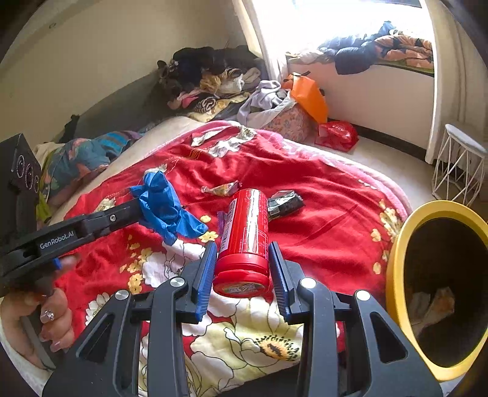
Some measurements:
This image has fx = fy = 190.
Please compare the glove @ (165,207) and the red bag @ (337,134) and say which is nearer to the camera.
the glove

Please tell me whether the bed @ (274,168) or the orange bag @ (308,97) is farther from the camera.
the orange bag

In this picture, how far from the camera is the red cylindrical can @ (244,238)? Give it in cm.
11.6 cm

Set the gripper width for the red cylindrical can @ (244,238): how wide is it? Give it in cm.
3.2 cm

